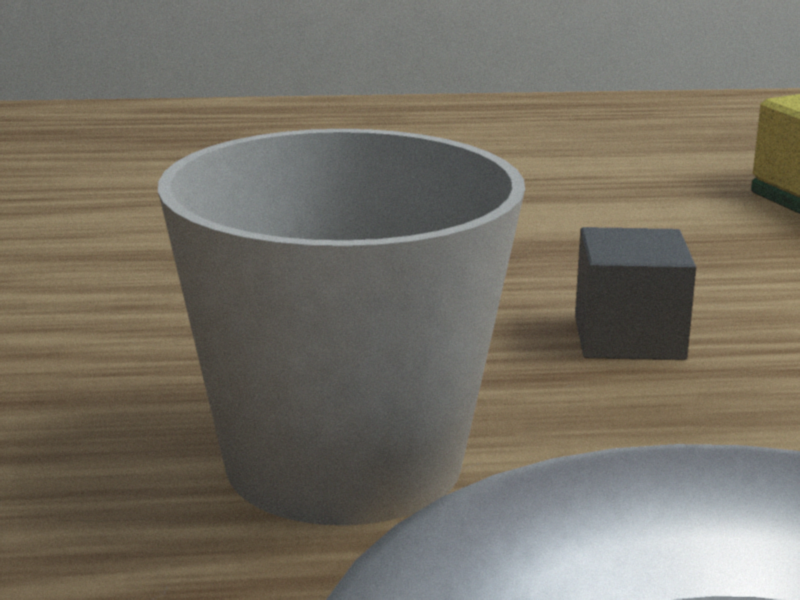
Operator: In this picture, how far from the camera is the cup at <340, 323>?
Robot: 12.4 inches
Operator: Does the spot at pixel <565, 576> appear closer to the camera than the spot at pixel <394, 158> in this picture? Reply YES or NO.
Robot: YES
Operator: Of the spot at pixel <223, 305> and the cube at <634, 293>, which has the smaller depth?
Robot: the spot at pixel <223, 305>
Operator: Which one is deeper in the image, the spot at pixel <716, 485> or the spot at pixel <177, 324>?
Robot: the spot at pixel <177, 324>
Operator: What distance is the spot at pixel <339, 514> from the camera at?
Robot: 13.6 inches
